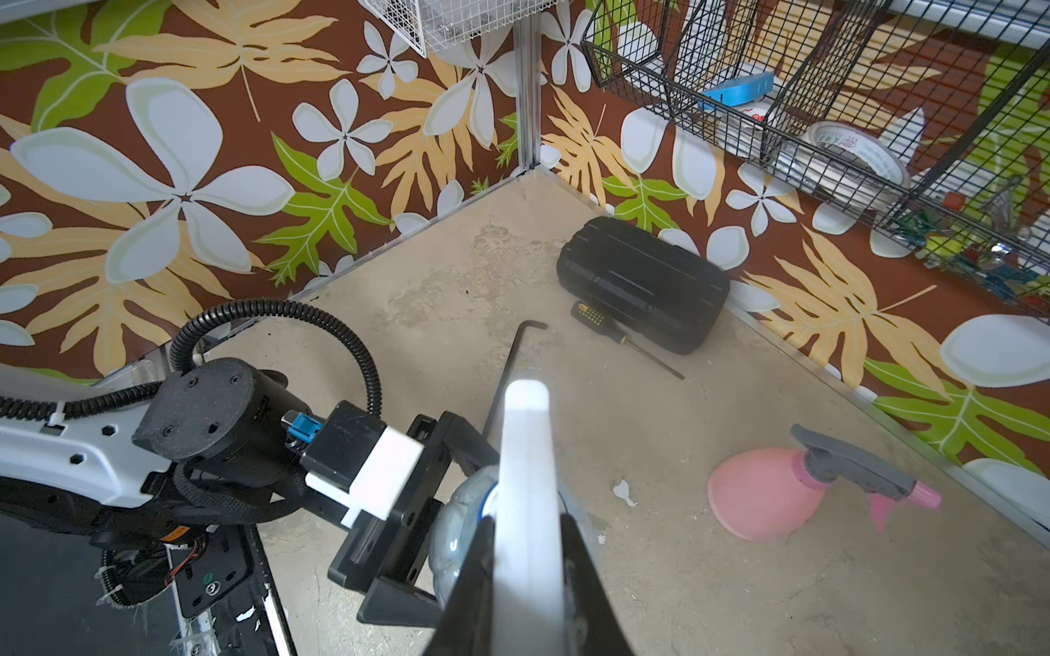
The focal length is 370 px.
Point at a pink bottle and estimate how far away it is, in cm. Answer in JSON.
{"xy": [767, 488], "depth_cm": 36.2}
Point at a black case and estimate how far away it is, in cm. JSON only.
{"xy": [654, 285], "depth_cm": 54.3}
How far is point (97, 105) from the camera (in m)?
0.403
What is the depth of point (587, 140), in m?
0.713
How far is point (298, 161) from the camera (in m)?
0.567
